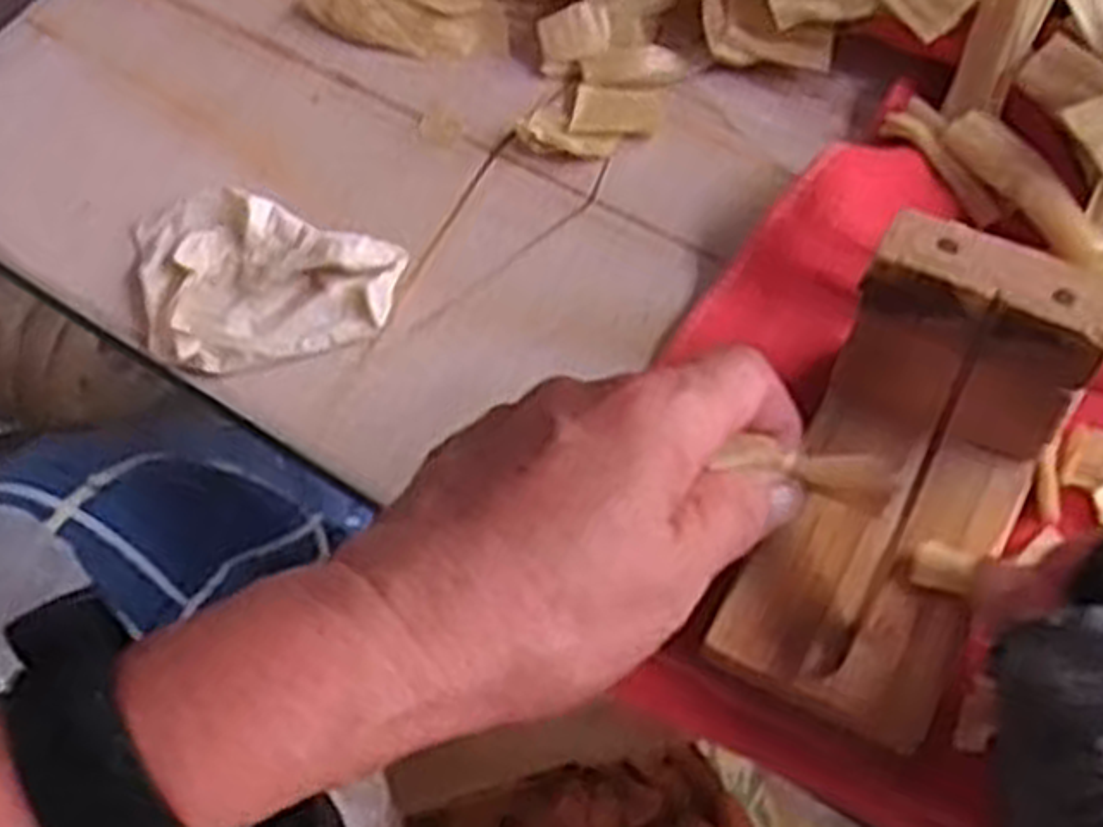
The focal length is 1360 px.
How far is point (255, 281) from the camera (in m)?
0.42
